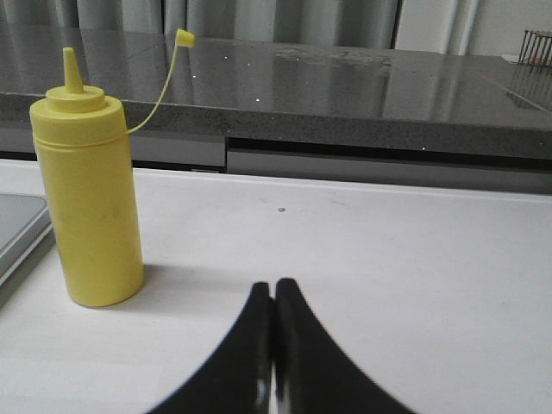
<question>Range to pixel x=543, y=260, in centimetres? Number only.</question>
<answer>44.7</answer>
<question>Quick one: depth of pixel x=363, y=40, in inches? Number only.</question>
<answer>44.0</answer>
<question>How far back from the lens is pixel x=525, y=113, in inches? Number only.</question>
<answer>23.8</answer>
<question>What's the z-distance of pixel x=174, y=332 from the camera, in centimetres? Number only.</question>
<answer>33.3</answer>
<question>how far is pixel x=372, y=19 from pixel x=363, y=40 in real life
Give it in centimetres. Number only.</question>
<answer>5.5</answer>
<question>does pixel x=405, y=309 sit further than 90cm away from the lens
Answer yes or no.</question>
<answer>no</answer>
